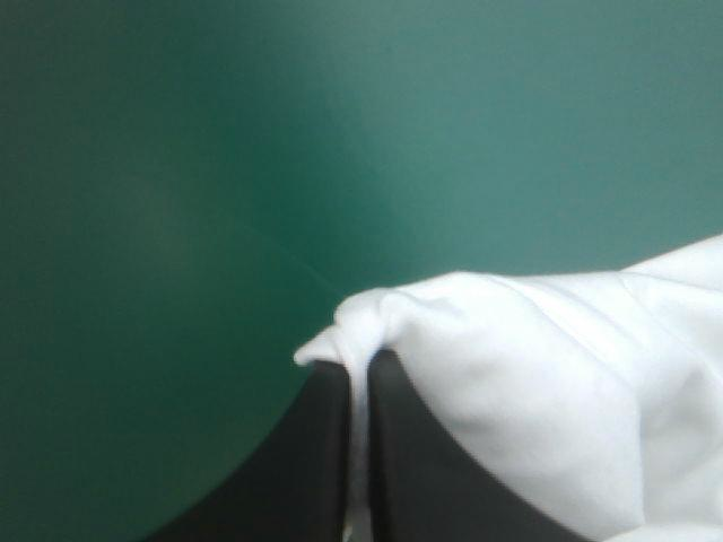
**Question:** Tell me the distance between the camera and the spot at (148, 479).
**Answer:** 25.7 cm.

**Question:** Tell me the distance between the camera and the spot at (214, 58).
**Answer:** 28.3 cm.

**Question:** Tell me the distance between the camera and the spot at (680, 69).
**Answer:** 23.0 cm.

